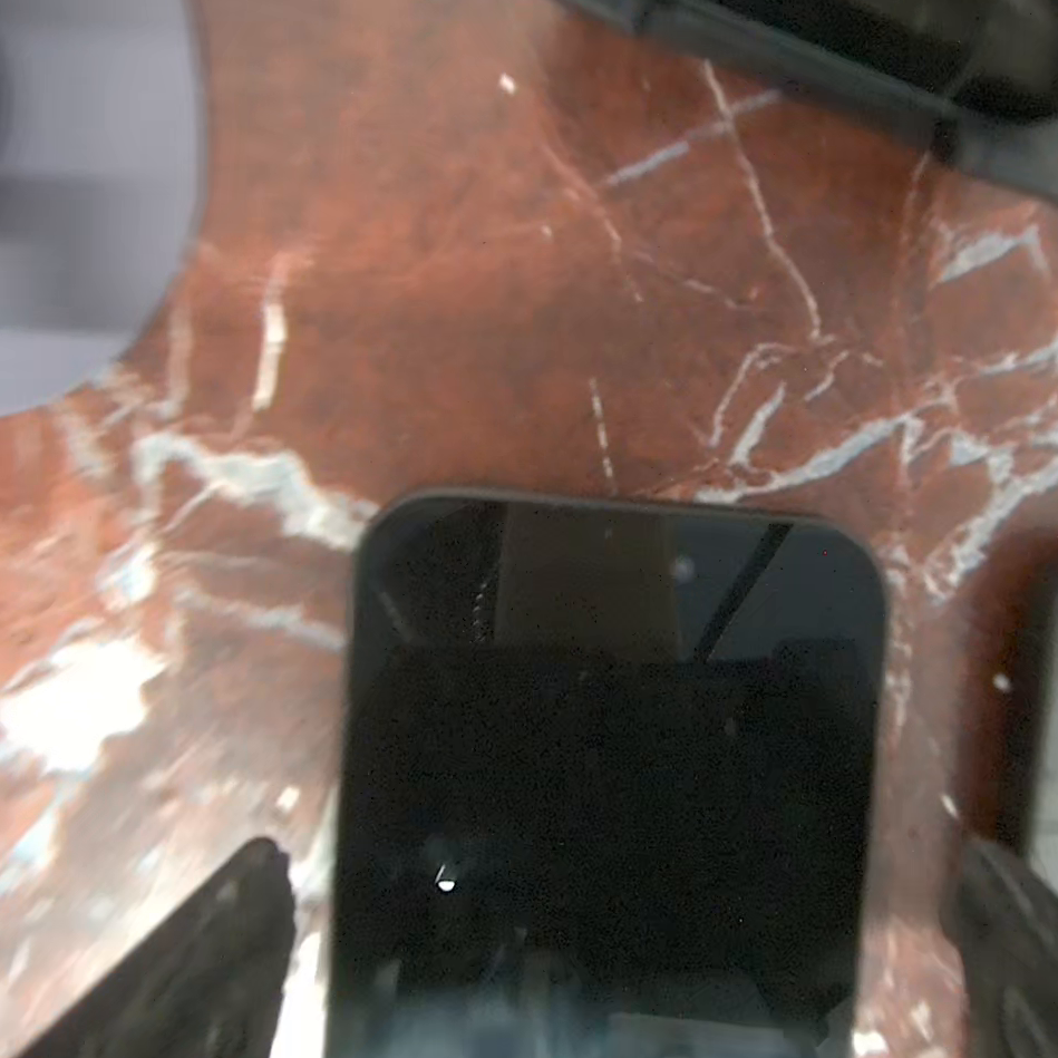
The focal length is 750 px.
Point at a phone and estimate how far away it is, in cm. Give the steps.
Position in the image: (636, 805)
Opposite edges: (341, 797), (867, 828)
Size in the image = sqrt((867 - 341)**2 + (828 - 797)**2) = 527 px
Real size ~ 7.1 cm
Depth = focal length * real size / size in the image = 750 * 7.1 / 527 = 10.1 cm
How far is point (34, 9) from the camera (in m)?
0.101
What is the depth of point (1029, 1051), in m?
0.079
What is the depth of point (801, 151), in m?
0.108
